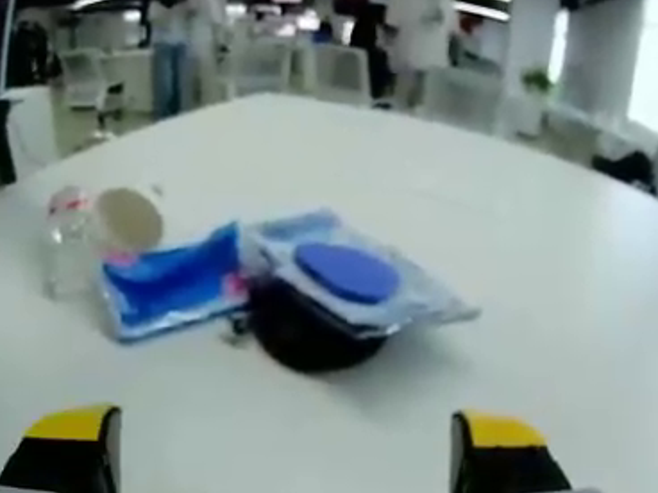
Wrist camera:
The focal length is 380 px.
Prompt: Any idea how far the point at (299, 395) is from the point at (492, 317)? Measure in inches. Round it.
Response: Estimated: 8 inches.

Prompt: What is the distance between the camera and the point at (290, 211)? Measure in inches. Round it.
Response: 18 inches from the camera.

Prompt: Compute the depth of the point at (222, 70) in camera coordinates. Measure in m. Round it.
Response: 3.05 metres, roughly.

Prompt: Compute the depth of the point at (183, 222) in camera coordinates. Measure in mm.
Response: 411 millimetres from the camera.

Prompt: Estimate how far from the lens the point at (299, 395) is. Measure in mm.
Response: 239 millimetres.

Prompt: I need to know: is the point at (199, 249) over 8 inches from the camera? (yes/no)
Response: Yes

